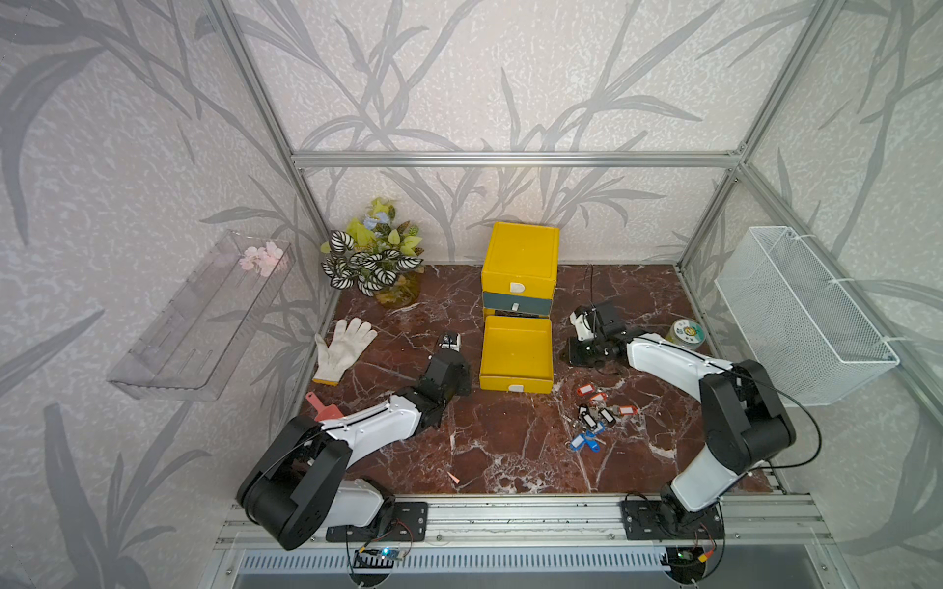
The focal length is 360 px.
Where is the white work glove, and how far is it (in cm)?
(350, 338), 103.6 cm
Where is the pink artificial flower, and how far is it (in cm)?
(265, 258), 78.3 cm
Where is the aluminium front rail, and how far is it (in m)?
(748, 520), 0.765 m
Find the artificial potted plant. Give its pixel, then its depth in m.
(378, 255), 0.879 m
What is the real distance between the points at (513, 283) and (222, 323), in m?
0.641
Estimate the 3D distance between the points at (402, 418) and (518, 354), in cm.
47.6
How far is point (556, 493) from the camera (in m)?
0.794
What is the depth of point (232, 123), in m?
0.779
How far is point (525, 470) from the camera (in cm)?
81.6
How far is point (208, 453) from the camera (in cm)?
71.7
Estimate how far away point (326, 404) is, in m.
0.894
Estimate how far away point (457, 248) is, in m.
1.224
